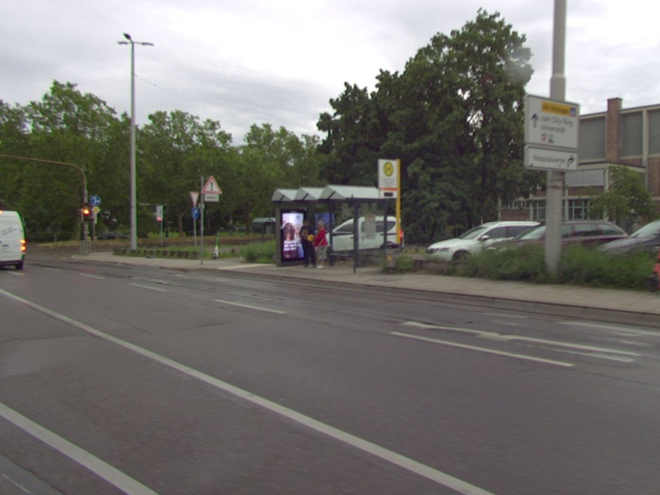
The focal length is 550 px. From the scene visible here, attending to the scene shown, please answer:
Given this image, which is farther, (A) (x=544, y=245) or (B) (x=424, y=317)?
(A) (x=544, y=245)

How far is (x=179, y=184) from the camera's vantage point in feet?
203

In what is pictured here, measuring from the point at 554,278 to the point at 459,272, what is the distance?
10.3 ft

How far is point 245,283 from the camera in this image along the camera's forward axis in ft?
61.1

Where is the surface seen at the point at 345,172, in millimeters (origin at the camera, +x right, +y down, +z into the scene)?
(1515, -6478, 48727)

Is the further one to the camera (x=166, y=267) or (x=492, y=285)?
(x=166, y=267)

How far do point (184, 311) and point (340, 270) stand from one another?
852cm

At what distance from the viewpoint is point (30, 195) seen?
55.1 meters

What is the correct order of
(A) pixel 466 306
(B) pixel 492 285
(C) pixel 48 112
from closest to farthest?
1. (A) pixel 466 306
2. (B) pixel 492 285
3. (C) pixel 48 112

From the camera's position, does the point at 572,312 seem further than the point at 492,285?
No

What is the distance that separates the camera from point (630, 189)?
36272 mm

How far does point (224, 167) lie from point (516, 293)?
186ft

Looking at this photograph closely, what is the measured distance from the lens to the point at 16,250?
86.7ft

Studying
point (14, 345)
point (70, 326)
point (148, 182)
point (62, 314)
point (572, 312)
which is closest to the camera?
point (14, 345)

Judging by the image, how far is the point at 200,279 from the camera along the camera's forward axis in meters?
20.5

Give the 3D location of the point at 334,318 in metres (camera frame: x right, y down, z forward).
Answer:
(0.12, 1.29, 10.53)

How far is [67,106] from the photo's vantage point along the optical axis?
5951 cm

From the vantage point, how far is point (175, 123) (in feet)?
213

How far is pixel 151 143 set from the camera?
62.7 metres

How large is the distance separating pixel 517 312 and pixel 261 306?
5503 millimetres

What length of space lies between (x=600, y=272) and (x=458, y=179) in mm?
31951

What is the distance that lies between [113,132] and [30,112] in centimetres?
958

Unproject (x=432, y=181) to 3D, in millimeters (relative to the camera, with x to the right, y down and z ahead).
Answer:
(7946, -4899, 41439)
